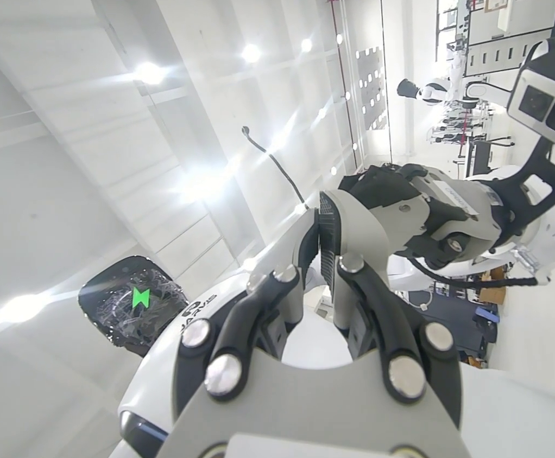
(1) the surface at 385,74 vs the surface at 264,276, which is further away
Tell me briefly.
Solution: Farther: the surface at 385,74
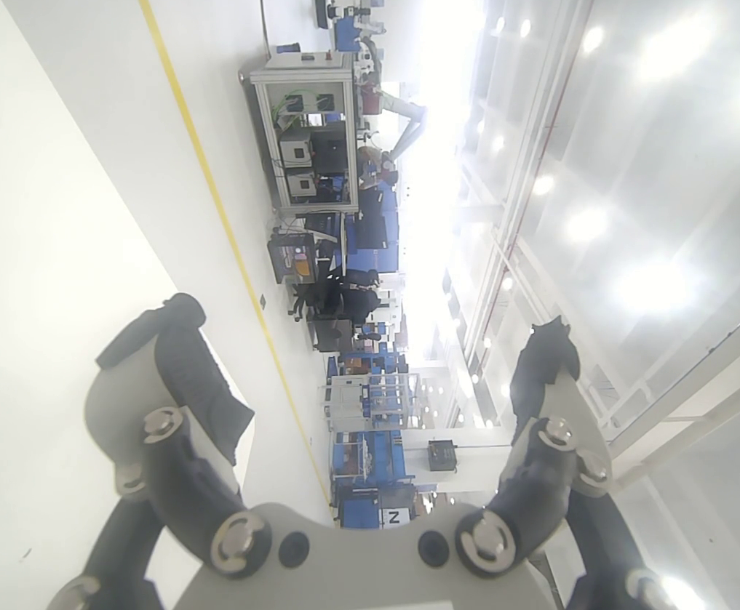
(2) the surface at 466,163 vs the surface at 674,132, which is further away
Tell me briefly.
Solution: Farther: the surface at 466,163
